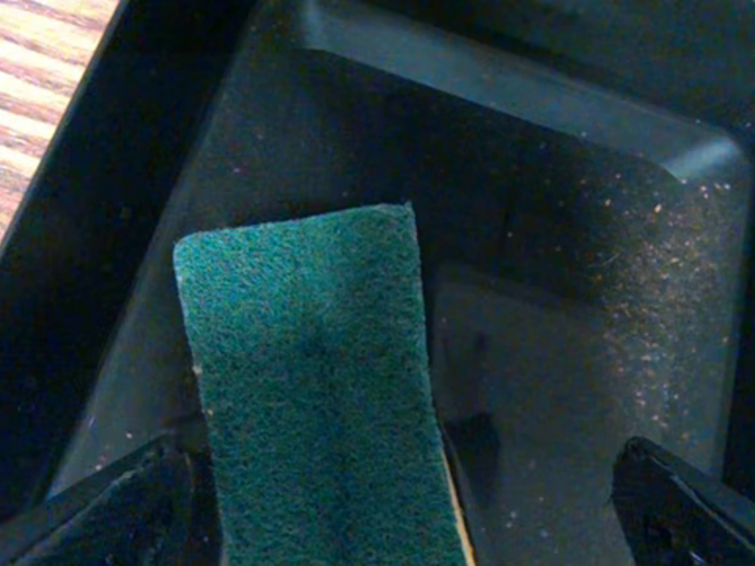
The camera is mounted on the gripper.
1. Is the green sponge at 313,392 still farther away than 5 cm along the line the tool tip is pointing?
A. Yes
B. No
B.
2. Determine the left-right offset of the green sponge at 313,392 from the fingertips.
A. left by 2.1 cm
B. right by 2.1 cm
A.
